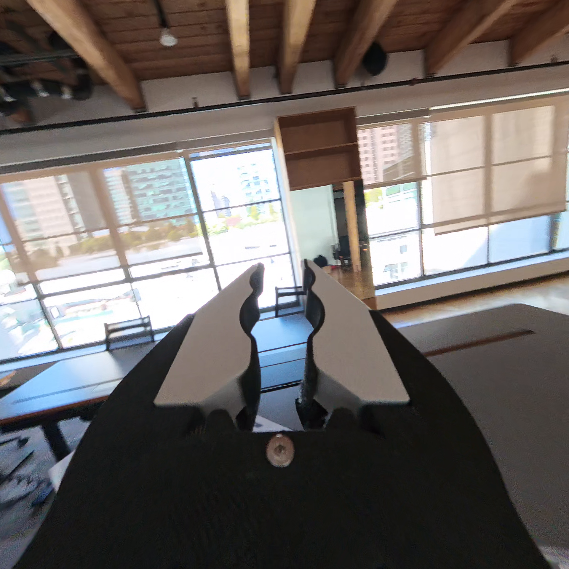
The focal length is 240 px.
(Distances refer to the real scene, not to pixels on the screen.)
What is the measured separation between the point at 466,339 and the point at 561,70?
5.206 meters

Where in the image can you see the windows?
[154, 231]

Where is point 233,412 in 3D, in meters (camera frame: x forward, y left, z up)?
(0.073, 0.016, -0.039)

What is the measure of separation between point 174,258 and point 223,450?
3835 millimetres

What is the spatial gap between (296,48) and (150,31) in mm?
1329

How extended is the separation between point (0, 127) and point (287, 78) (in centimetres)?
324.2

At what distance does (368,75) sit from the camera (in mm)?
2990

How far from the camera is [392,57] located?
300.6 centimetres

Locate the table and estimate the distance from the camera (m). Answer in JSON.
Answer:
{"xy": [508, 369], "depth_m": 0.513}

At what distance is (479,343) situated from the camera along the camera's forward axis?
618mm

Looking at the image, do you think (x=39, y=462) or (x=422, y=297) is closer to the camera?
(x=39, y=462)

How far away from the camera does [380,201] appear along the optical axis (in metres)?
3.687

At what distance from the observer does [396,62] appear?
3022mm

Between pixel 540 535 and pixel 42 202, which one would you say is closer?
pixel 540 535

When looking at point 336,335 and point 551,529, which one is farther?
point 551,529

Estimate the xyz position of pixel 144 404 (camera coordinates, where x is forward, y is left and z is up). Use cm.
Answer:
(6.3, 3.7, -3.2)

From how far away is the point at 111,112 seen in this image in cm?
275.0

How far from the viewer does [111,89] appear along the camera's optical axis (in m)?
2.699

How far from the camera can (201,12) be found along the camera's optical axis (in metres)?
2.060
